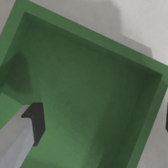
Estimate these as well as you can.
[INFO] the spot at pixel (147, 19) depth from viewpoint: 15.5 cm
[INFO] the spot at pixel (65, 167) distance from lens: 14.9 cm
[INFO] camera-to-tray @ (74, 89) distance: 14.8 cm
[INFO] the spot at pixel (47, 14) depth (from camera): 11.9 cm
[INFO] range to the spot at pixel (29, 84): 14.5 cm
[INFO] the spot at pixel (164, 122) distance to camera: 15.9 cm
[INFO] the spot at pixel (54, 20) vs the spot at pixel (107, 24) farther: the spot at pixel (107, 24)
